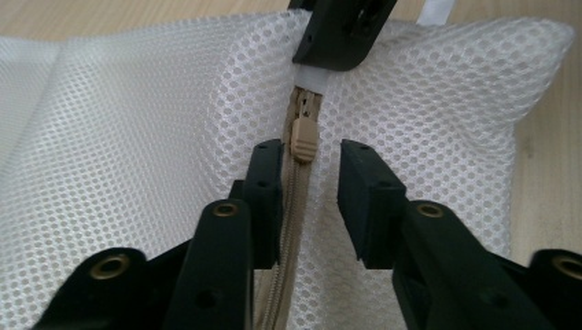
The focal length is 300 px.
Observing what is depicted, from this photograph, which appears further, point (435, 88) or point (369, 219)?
point (435, 88)

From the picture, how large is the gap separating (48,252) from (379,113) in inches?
6.46

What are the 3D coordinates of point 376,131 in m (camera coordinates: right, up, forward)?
(0.034, 0.013, 0.117)

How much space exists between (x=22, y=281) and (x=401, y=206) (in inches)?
6.62

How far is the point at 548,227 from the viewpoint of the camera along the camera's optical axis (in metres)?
0.139

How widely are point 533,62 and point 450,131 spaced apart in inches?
1.89

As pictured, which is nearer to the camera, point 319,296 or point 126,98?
point 319,296

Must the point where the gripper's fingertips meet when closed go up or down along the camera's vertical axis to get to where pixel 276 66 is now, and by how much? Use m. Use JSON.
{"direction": "up", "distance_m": 0.038}

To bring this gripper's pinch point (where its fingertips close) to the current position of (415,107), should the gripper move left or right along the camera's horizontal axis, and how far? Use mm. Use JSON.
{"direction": "right", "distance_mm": 39}

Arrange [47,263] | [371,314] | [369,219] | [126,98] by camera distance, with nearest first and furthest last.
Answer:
1. [369,219]
2. [371,314]
3. [47,263]
4. [126,98]

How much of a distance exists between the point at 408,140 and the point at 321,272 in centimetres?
6.0

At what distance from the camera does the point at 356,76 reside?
124mm

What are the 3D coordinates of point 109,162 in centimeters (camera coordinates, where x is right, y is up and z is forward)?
(-9.8, 0.1, 16.0)

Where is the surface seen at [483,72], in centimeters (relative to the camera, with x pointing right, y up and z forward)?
(8.3, 4.0, 12.8)

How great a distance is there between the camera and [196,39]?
0.138m

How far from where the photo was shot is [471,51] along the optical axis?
0.396ft

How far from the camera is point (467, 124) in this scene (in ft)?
0.375

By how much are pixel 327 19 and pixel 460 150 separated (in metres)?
0.069

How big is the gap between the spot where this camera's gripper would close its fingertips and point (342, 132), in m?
0.020

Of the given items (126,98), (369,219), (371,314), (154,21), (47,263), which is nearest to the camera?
(369,219)

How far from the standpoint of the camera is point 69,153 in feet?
0.525

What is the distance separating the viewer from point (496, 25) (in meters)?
0.125

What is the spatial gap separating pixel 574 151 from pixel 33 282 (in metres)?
0.268

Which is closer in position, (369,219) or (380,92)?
(369,219)

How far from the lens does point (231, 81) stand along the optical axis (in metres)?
0.107

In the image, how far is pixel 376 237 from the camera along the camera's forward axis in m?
0.075

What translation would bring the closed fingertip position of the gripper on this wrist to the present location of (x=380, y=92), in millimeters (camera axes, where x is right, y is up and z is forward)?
(26, 31, 7)
